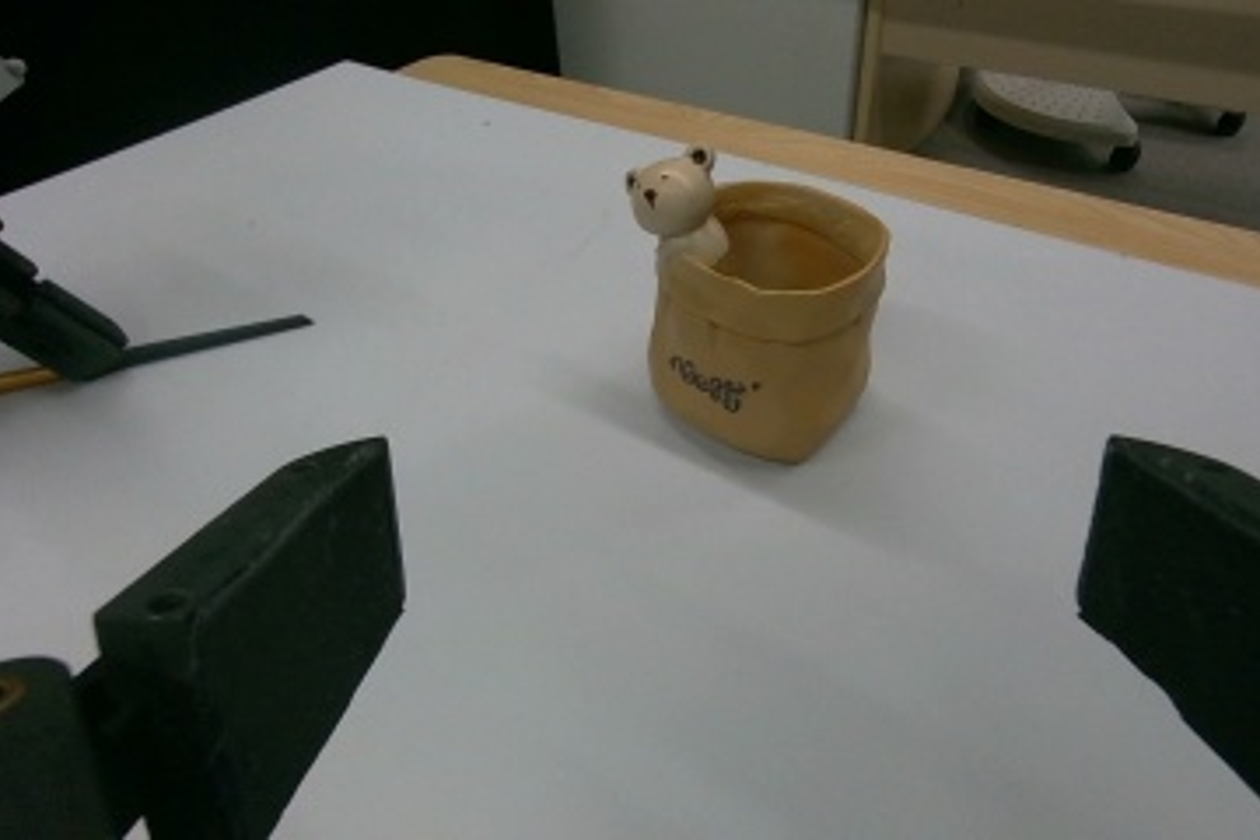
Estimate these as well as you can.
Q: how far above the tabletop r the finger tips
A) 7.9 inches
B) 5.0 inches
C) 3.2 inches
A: B
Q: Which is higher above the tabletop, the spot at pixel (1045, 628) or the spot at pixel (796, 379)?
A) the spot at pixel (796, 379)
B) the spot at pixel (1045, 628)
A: A
